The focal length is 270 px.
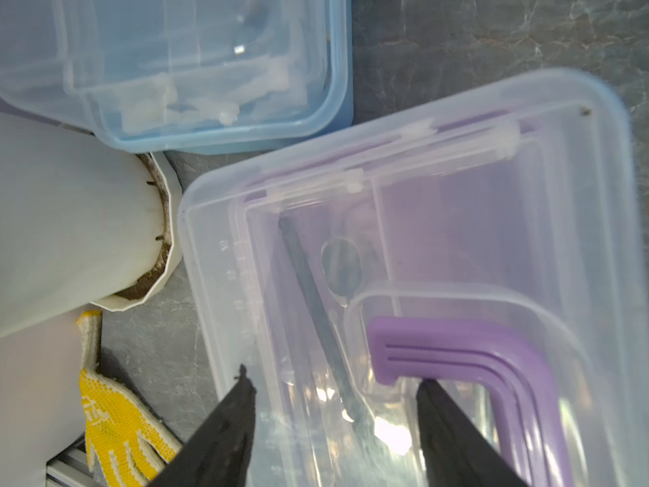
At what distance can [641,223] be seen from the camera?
6.39 inches

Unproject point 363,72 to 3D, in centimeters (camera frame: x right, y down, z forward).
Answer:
(2.8, -11.3, 19.1)

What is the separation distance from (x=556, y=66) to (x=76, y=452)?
620 millimetres

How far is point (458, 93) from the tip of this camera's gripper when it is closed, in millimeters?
186

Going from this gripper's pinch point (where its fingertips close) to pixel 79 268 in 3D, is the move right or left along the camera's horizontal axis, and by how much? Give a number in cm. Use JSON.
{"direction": "left", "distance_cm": 16.8}

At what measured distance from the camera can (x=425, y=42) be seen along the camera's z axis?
179mm

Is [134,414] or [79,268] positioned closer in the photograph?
[79,268]

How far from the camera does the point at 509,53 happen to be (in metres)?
0.168

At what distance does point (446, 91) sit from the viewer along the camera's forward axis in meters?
0.180

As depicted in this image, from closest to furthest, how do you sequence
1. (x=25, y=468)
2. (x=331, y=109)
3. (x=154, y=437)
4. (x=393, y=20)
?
(x=331, y=109) < (x=393, y=20) < (x=154, y=437) < (x=25, y=468)

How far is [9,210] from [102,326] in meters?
0.195

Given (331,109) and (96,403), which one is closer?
(331,109)

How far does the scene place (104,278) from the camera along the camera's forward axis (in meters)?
0.214

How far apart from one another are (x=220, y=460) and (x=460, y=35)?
235 mm

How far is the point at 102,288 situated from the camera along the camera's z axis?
221mm

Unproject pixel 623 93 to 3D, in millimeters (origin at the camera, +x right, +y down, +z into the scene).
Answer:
(176, -83, 156)

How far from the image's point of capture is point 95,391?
0.955ft

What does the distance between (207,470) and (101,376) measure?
31.8cm

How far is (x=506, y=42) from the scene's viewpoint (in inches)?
6.59

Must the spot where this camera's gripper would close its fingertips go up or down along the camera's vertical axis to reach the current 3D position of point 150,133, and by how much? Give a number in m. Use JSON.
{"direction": "up", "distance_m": 0.105}

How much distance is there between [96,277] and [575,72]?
347mm

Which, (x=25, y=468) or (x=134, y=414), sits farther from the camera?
(x=25, y=468)

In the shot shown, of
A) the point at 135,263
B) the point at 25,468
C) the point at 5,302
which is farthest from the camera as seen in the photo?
the point at 25,468

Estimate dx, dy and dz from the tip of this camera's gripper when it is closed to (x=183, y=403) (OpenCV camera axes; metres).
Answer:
(-0.145, 0.103, 0.185)

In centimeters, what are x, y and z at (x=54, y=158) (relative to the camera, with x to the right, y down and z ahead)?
(-17.6, -5.2, 18.0)

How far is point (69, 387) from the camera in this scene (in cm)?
33.2

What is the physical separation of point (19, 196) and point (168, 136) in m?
0.091
